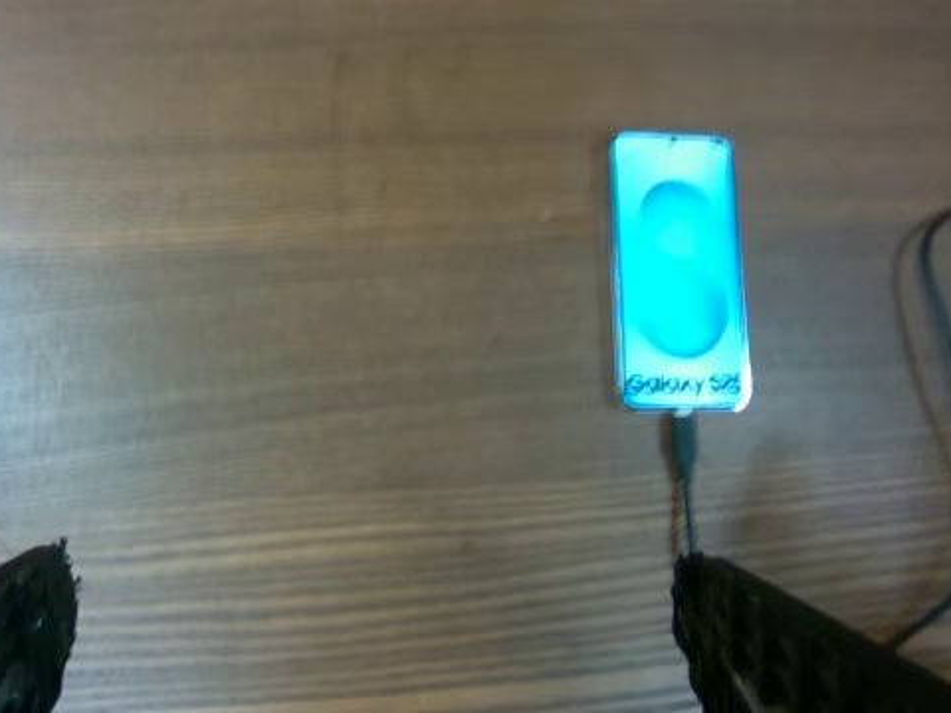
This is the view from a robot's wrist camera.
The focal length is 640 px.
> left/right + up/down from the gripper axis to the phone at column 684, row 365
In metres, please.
0.152 to the right, 0.074 down
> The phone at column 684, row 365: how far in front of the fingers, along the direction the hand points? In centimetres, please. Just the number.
22.2
